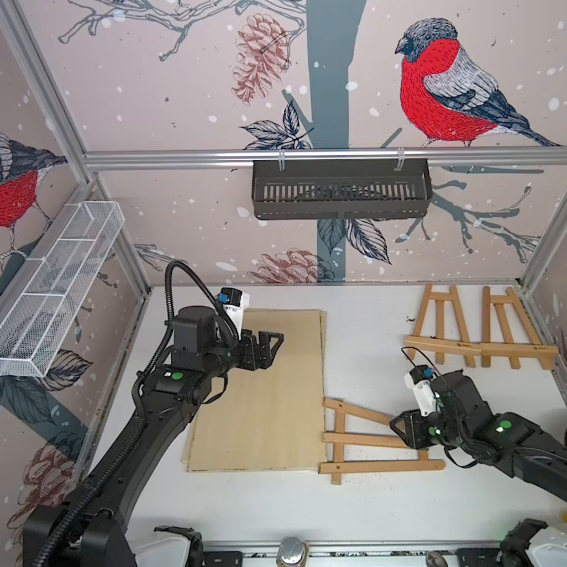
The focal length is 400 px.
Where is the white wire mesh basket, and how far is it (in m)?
(29, 336), 0.717 m
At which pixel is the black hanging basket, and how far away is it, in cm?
(400, 189), 95.3 cm
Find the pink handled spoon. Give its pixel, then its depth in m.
(436, 562), 0.775 m
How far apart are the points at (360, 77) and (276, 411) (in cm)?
75.7
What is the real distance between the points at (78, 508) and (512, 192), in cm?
111.4
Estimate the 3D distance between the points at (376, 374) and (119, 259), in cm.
79.1
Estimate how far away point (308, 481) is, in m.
0.86
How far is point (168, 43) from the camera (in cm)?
79.0
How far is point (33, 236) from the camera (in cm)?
82.0
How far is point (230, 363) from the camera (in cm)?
69.5
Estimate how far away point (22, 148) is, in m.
0.79
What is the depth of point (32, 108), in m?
0.81
